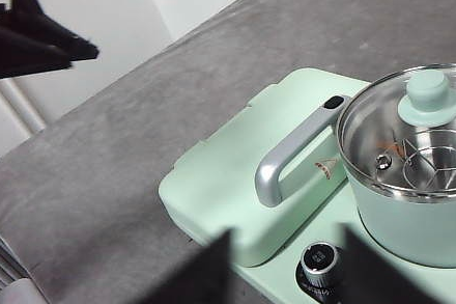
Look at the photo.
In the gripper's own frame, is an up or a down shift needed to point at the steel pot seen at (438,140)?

Move the gripper down.

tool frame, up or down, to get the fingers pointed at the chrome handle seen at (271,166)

Move the gripper down.

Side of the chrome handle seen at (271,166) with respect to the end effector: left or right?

Left for the chrome handle seen at (271,166).

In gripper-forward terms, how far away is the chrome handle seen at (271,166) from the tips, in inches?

11.0 in forward.

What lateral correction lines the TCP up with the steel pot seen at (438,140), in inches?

Something like 4.8 in right.

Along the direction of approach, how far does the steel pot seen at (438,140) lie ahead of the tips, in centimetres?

24.0 cm more.

